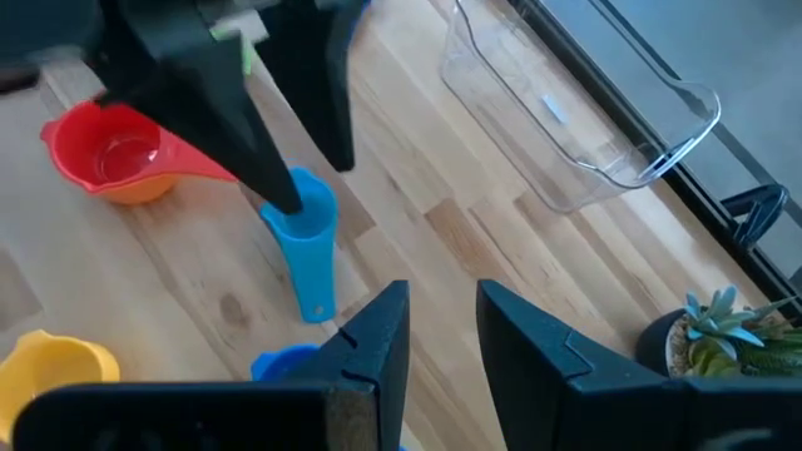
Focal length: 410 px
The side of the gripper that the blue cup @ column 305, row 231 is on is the left.
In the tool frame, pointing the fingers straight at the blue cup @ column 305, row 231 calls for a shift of 0.11m to the left and 0.08m down.
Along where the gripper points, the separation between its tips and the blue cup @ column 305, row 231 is 0.25m.
